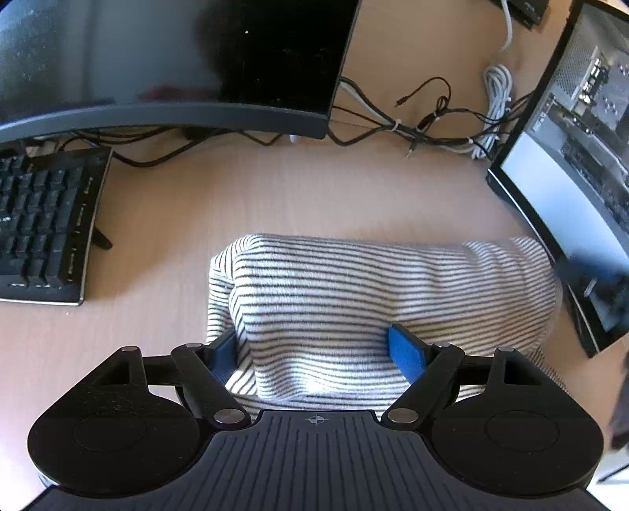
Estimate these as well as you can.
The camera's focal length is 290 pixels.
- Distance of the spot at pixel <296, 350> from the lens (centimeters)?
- The spot at pixel <296, 350> sits 13.5 centimeters from the camera.
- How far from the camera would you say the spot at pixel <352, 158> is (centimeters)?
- From where the picture was taken, the spot at pixel <352, 158> is about 36.4 centimeters away.
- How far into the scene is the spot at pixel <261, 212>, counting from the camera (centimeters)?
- From the lens, the spot at pixel <261, 212> is about 26.6 centimeters away.
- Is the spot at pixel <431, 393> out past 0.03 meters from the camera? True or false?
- true
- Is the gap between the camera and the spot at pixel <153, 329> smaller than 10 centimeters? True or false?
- false
